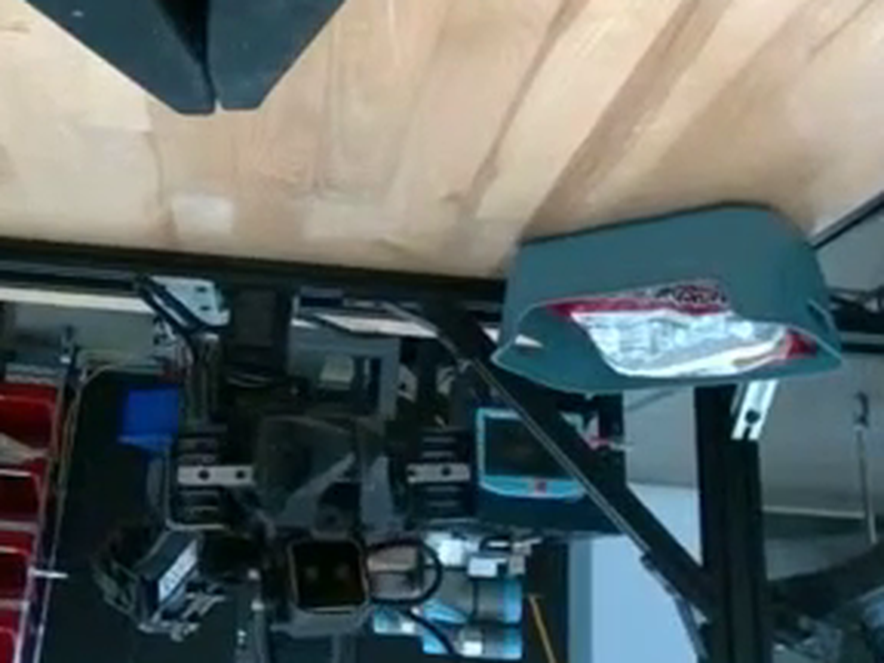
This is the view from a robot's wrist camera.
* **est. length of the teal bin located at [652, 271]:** 0.19 metres
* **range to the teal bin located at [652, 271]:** 0.60 metres
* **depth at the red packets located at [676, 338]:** 0.62 metres
